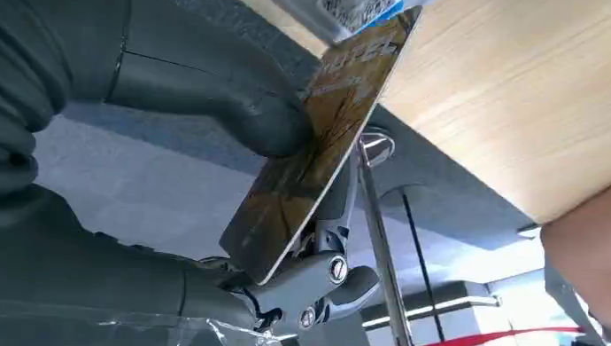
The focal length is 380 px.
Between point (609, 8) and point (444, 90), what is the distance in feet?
0.273

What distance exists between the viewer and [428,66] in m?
0.208

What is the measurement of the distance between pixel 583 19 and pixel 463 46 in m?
0.061

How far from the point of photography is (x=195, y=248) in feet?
8.327

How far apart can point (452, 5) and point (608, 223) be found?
38.5cm

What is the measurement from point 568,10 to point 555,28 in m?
0.011

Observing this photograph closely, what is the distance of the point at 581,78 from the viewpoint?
24.0cm

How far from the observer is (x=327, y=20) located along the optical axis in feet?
0.470

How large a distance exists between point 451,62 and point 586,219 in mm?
356

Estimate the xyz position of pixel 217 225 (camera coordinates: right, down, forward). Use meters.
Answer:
(-0.523, 0.314, 2.255)

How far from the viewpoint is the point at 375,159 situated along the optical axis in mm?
1828

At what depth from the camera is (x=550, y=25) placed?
0.645 feet

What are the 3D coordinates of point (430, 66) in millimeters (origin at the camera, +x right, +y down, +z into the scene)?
(67, -57, 208)

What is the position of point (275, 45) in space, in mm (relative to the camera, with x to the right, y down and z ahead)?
(-87, -368, 1123)

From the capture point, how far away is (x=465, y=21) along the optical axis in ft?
0.606

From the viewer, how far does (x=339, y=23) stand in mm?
144

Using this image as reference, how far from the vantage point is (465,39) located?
19.5cm

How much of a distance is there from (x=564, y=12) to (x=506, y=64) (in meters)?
0.035
